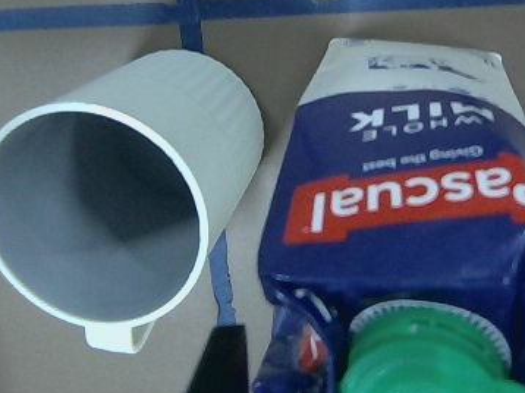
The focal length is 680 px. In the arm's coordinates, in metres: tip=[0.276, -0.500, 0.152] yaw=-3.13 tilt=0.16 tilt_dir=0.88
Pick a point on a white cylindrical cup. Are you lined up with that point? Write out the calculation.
White cylindrical cup: at (110, 186)
Going straight down, the gripper lands at: (393, 352)
Error right in the image ≈ -0.129 m
Error up in the image ≈ -0.009 m, ignoring height (the point only appears above the landing spot because of the viewpoint)
Image right, in the arm's axes = (cos(yaw), sin(yaw)) = (cos(-3.13), sin(-3.13)) = (-1.000, -0.012)
Image up, in the arm's axes = (-sin(yaw), cos(yaw)) = (0.012, -1.000)
Move = error right × image right + error up × image up = -0.129 × (-1.000, -0.012) + (-0.009) × (0.012, -1.000) = (0.129, 0.011) m
New position = tip + move = (0.276, -0.500) + (0.129, 0.011) = (0.405, -0.489) m
Length of the move = √(0.129² + 0.011²) = 0.129 m
Lined up (within 0.02 m)? 0.129 ≥ 0.02, so no
